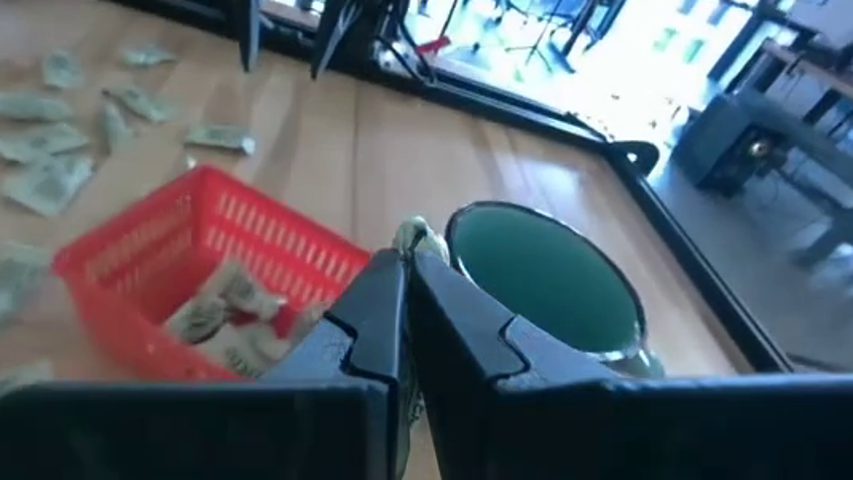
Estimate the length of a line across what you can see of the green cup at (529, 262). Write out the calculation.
Actual span: about 11.1 cm
Endpoints: (453, 217), (644, 332)
Span in pixels = sqrt((644 - 453)^2 + (332 - 217)^2) = 223 px
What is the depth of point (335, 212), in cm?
41.1
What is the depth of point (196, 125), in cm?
44.1
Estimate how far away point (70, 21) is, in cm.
50.9
